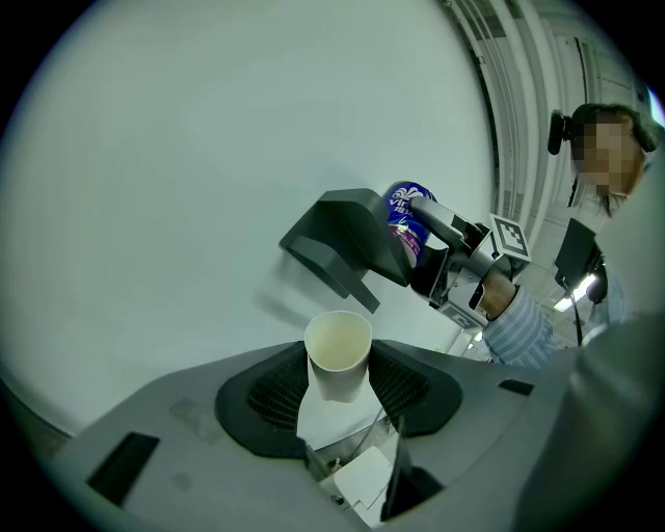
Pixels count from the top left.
Which is at a greater distance from the camera, the point at (296, 141) or the holder at pixel (344, 242)? Reply in plain English.
The holder at pixel (344, 242) is more distant.
Which object has the greater depth, the point at (396, 131) or the blue roll at pixel (408, 211)? Reply in plain English.
The point at (396, 131) is further away.
For the log: distance between the holder at pixel (344, 242) and the point at (306, 299), in millimeters? Reply in plain English.
They're about 110 millimetres apart.
